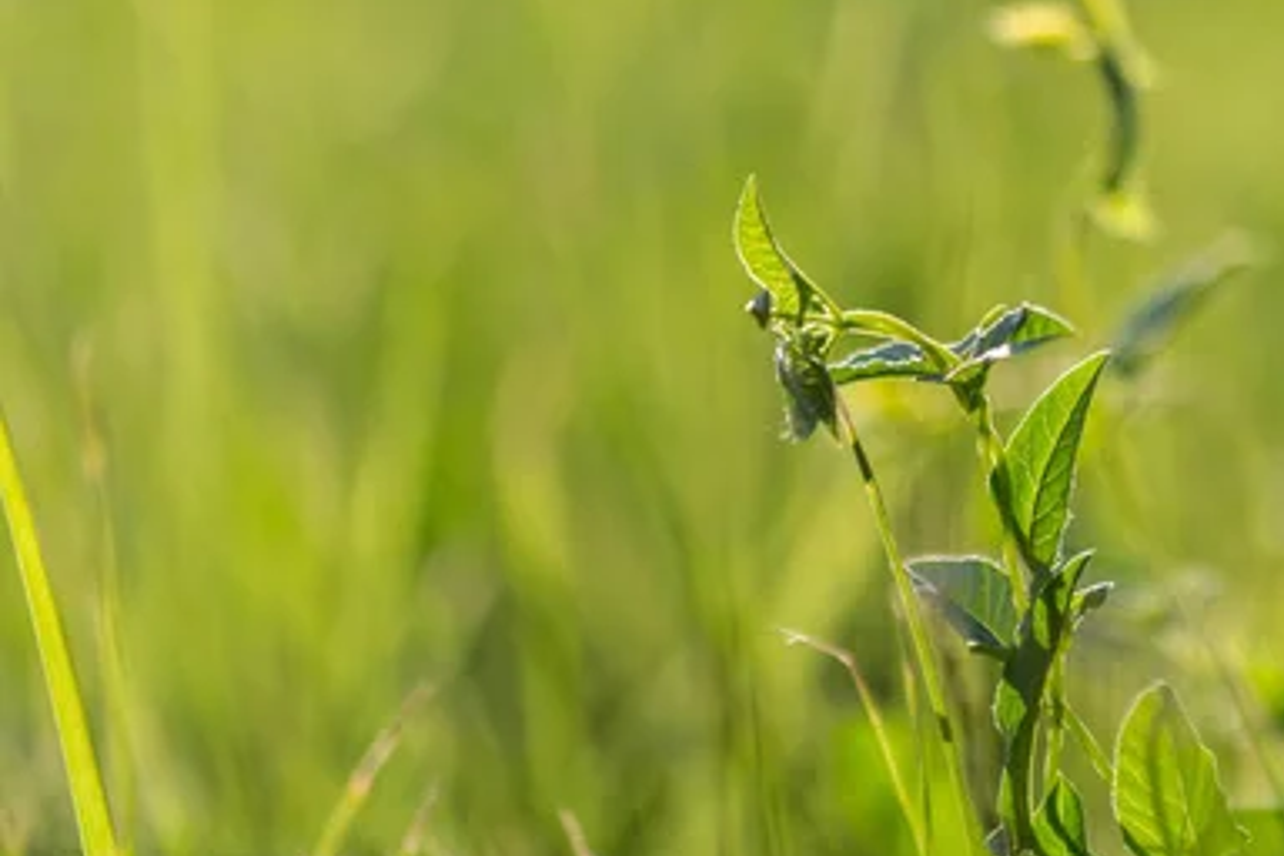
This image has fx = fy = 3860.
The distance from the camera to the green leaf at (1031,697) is 54.2 cm.
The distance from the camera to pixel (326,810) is 74.3 cm.
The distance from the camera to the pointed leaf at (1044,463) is 55.1 cm.
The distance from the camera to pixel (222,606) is 84.5 cm.
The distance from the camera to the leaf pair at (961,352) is 55.2 cm.
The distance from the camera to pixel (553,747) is 79.5 cm.
